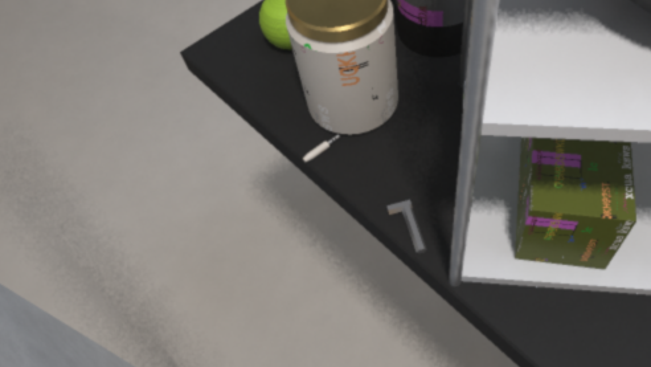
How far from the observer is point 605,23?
29.7cm

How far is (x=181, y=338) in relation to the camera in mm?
1462

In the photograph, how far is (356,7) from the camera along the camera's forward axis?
435 mm

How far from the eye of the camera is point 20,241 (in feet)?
5.599

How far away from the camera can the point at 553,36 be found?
0.297 m

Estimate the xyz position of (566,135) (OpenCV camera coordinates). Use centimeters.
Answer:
(12.1, -2.4, 26.9)

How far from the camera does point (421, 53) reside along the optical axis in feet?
1.876

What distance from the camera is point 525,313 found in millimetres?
410

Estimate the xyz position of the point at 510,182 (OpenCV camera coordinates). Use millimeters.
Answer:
(158, -1, 464)

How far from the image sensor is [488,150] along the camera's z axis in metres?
0.485

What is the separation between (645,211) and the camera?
1.408 feet

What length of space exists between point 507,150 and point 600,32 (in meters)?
0.196

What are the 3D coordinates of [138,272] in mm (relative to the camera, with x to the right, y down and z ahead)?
(-501, 243, 1590)
